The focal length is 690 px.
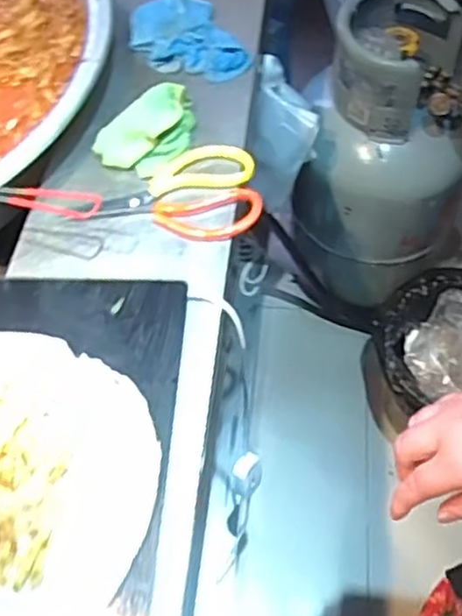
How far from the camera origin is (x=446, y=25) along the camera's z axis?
1.026 meters

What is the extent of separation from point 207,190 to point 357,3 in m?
0.527

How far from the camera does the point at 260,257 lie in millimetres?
1352

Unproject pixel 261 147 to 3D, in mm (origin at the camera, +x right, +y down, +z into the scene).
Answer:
(45, -236, 990)

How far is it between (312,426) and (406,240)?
1.531ft

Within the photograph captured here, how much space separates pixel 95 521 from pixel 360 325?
1.011 meters

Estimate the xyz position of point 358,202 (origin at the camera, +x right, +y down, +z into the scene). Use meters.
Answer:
(0.206, -0.170, 1.094)

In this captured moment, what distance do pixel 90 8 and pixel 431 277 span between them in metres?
0.733

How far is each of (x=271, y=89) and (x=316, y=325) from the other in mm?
649

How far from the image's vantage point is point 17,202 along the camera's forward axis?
0.615m

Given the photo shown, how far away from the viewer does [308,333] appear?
146.1 cm

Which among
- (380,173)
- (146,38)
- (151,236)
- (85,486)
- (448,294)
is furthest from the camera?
(448,294)

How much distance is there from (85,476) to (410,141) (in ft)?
2.409

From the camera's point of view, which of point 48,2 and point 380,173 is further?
point 380,173

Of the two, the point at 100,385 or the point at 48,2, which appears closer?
the point at 100,385

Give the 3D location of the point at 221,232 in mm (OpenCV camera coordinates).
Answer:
(-9, -73, 659)

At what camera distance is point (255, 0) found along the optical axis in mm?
1065

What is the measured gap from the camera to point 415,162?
105.3 cm

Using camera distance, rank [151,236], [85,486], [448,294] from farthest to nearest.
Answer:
[448,294] > [151,236] > [85,486]

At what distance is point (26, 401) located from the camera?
55.6cm

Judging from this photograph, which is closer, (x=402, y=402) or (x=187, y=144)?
(x=187, y=144)

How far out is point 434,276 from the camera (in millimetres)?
1199

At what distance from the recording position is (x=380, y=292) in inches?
54.51
